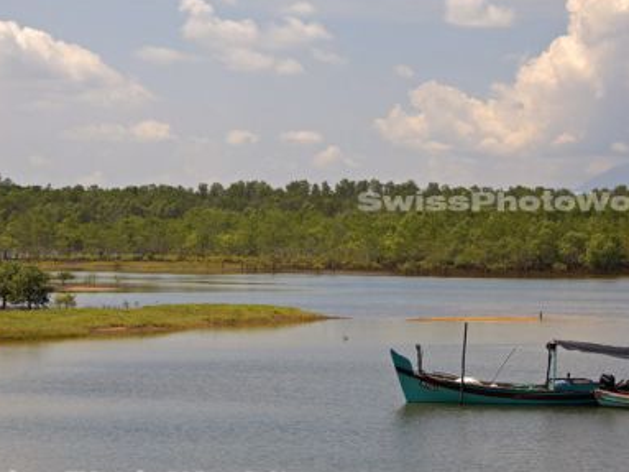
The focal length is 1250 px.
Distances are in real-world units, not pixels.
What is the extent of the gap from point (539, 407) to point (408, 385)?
749 cm

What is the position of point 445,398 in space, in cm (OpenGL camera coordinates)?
(744, -921, -7077)

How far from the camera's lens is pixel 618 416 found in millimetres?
67112

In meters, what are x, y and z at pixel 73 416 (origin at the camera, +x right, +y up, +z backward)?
(-12.79, -9.58, -67.28)

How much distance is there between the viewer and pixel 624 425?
65.0 m

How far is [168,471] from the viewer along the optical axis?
177 feet

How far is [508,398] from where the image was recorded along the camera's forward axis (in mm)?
69984

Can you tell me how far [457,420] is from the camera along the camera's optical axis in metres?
66.8

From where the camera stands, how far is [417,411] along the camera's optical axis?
69174 mm

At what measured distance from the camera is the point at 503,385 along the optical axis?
70.5m

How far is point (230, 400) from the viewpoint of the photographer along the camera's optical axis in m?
73.5

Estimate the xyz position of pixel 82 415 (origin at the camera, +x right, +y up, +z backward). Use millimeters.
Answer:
(-12356, -9563, -67762)

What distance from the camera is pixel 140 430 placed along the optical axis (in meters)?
63.7
